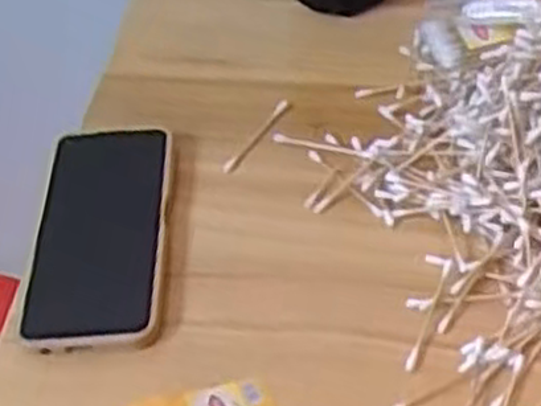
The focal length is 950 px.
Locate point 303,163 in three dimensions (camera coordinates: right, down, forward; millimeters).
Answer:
(22, -25, 614)

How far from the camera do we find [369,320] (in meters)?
0.525

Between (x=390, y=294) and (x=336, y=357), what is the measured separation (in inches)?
2.03

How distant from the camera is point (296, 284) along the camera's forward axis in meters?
0.551

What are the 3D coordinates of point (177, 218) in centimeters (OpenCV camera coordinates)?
(-5.6, 1.0, 58.6)

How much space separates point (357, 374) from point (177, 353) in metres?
0.100

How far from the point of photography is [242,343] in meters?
0.524

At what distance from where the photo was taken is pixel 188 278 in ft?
1.834

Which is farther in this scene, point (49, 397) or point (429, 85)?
point (429, 85)

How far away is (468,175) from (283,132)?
0.136 meters

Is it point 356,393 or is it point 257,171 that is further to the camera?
point 257,171

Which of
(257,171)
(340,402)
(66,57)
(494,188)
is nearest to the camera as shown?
(340,402)

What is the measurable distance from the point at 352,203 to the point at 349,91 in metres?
0.107

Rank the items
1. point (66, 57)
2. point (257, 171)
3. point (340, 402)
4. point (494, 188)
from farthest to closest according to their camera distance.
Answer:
point (66, 57) > point (257, 171) > point (494, 188) > point (340, 402)

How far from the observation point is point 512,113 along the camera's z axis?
53.7cm

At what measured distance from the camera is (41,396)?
510 mm

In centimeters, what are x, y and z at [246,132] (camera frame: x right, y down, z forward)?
(-1.6, -4.7, 63.8)

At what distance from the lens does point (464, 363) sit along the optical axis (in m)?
0.496

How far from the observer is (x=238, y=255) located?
56.9cm

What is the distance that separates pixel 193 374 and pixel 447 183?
0.616 feet

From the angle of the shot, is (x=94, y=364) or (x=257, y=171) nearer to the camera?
(x=94, y=364)

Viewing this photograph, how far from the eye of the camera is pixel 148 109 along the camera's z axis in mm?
660

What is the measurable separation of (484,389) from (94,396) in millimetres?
205
